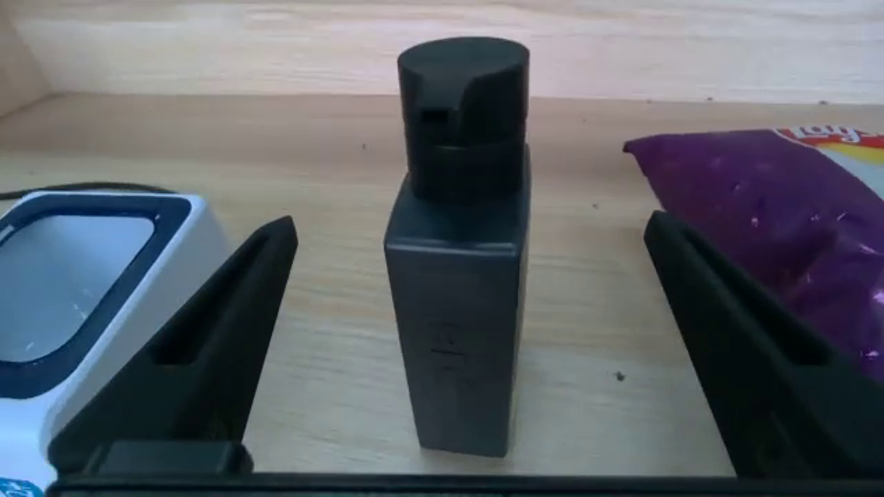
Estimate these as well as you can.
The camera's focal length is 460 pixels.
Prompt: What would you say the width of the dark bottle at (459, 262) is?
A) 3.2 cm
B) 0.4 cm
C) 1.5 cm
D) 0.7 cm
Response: A)

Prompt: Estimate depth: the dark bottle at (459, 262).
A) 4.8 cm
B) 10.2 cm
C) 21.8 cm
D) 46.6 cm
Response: B)

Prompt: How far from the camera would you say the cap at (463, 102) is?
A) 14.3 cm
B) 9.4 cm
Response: B)

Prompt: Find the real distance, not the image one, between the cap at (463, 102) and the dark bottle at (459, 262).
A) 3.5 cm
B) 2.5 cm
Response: A)

